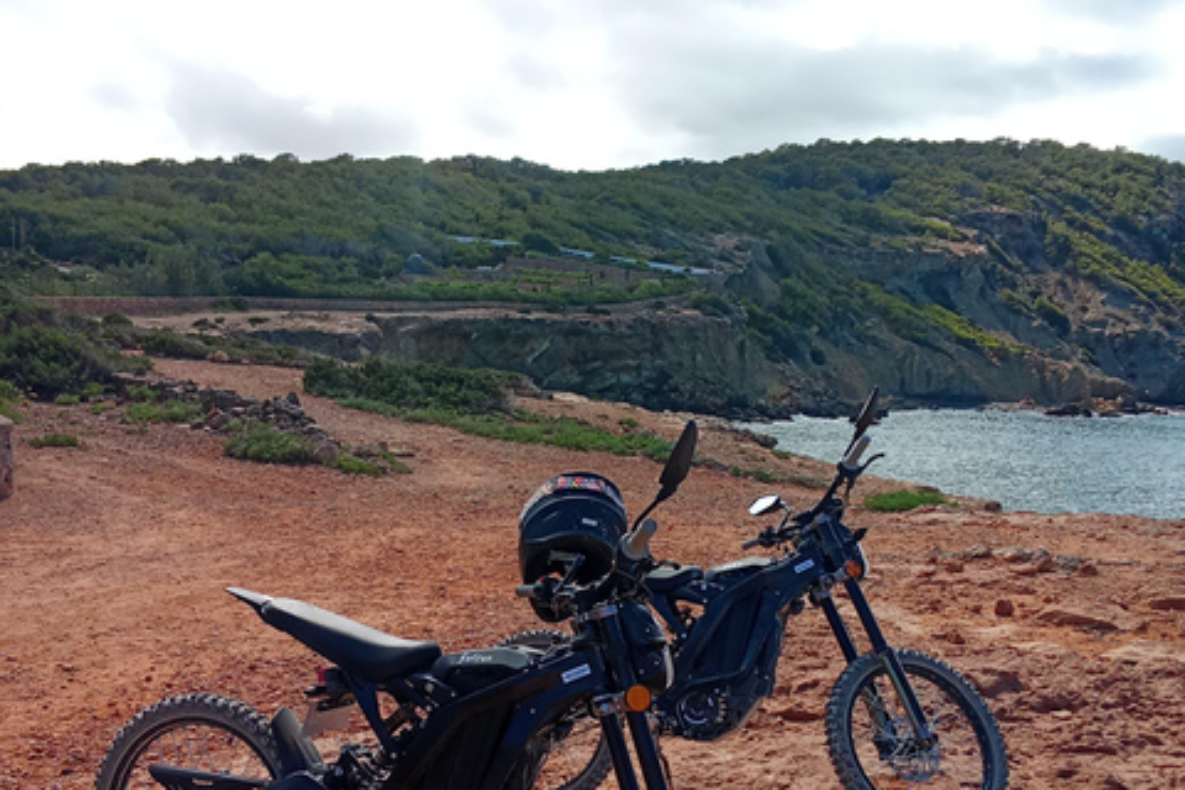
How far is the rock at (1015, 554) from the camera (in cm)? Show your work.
Edges: (997, 554), (1033, 554)
Actual span ≈ 29.2 cm
Span in the image = 1033 - 997 = 36 px
Focal length ≈ 1170 px
Depth = focal length × actual span / span in the image = 1170 × 29.2 / 36 = 949.0 cm
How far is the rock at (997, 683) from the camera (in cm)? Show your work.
Edges: (963, 673), (1024, 687)
Actual span ≈ 29.4 cm
Span in the image = √((1024 - 963)² + (687 - 673)²) = 63 px
Depth = focal length × actual span / span in the image = 1170 × 29.4 / 63 = 546.0 cm
